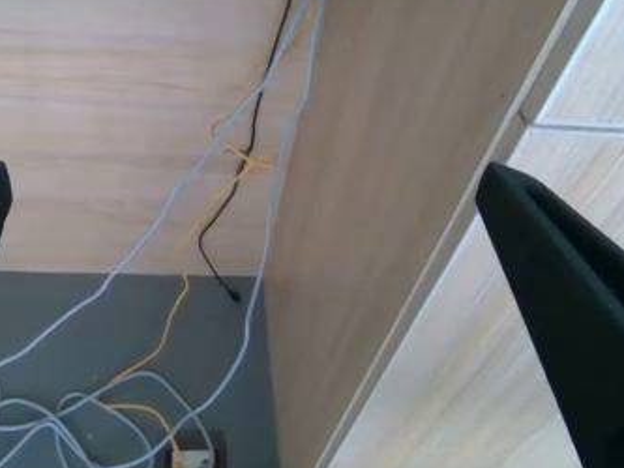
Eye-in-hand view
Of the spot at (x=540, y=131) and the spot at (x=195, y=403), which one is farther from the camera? the spot at (x=195, y=403)
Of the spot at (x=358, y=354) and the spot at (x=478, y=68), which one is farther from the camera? the spot at (x=358, y=354)
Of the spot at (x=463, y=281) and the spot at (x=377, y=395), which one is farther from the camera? the spot at (x=377, y=395)
